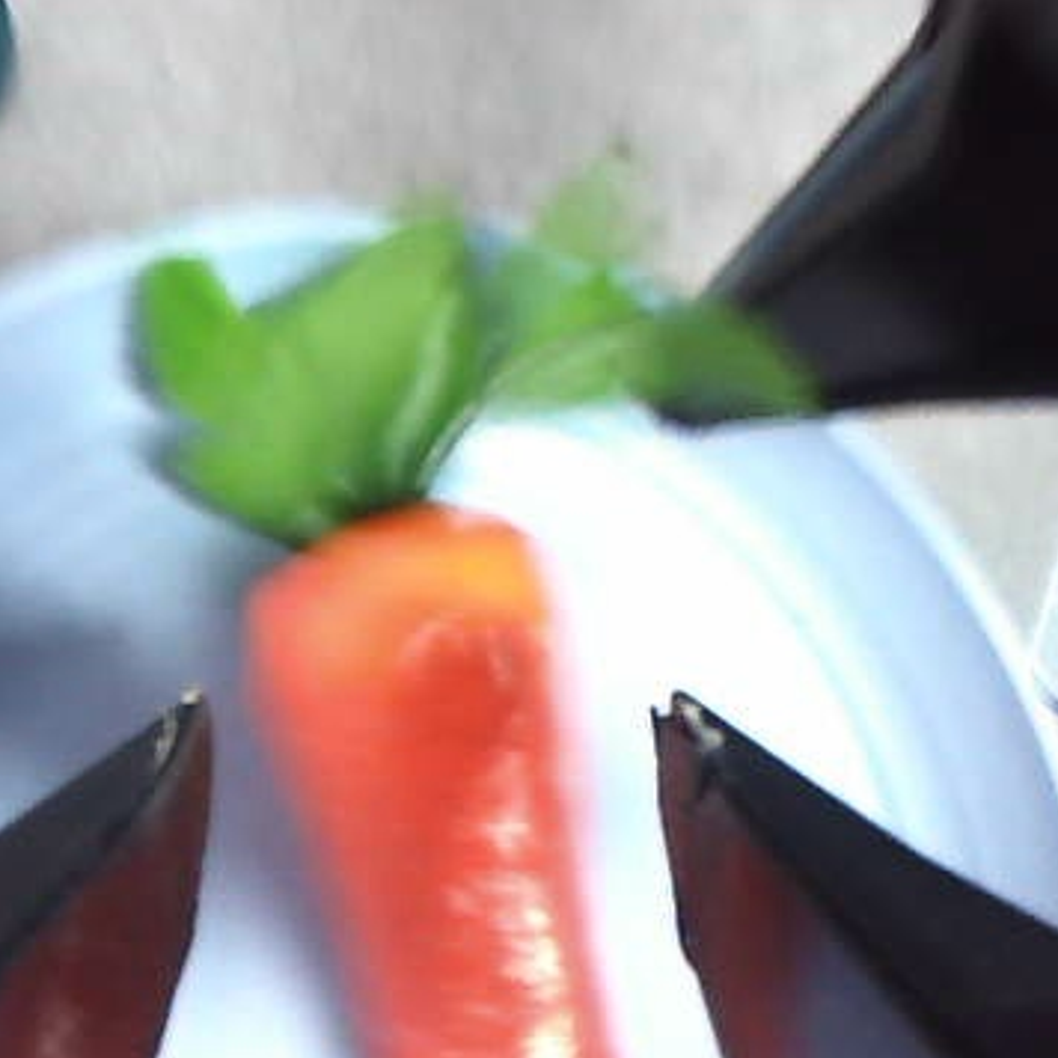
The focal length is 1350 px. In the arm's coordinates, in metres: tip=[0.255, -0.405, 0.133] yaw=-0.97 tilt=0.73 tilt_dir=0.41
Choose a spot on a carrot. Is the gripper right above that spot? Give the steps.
Carrot: at (432, 857)
Going straight down, the gripper lands at: (331, 841)
Gap right in the image ≈ -0.003 m
Gap up in the image ≈ -0.012 m
Image right, in the arm's axes = (cos(yaw), sin(yaw)) = (cos(-0.97), sin(-0.97)) = (0.565, -0.825)
Image up, in the arm's axes = (-sin(yaw), cos(yaw)) = (0.825, 0.565)
Move = gap right × image right + gap up × image up = -0.003 × (0.565, -0.825) + (-0.012) × (0.825, 0.565) = (-0.012, -0.004) m
New position = tip + move = (0.255, -0.405) + (-0.012, -0.004) = (0.243, -0.409) m
Length of the move = √((-0.012)² + (-0.004)²) = 0.013 m
Lined up (within 0.02 m)? 0.013 < 0.02, so yes
